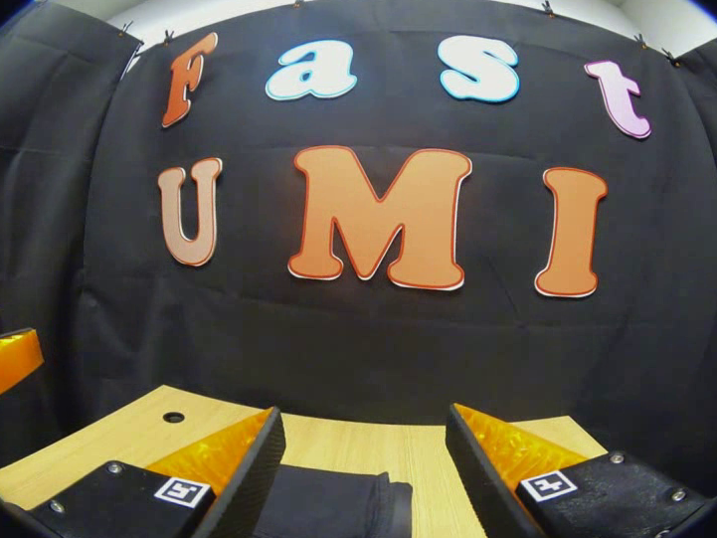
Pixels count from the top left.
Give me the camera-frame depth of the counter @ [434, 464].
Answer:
502 mm
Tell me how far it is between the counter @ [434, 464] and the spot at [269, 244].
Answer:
632 mm
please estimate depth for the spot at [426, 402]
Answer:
652 mm
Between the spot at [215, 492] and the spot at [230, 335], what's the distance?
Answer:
707 mm
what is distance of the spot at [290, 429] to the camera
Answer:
626 mm
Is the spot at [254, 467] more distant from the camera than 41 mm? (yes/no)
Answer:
Yes
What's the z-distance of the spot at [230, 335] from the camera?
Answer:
714 mm
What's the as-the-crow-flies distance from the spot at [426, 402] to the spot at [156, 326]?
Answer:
748 mm
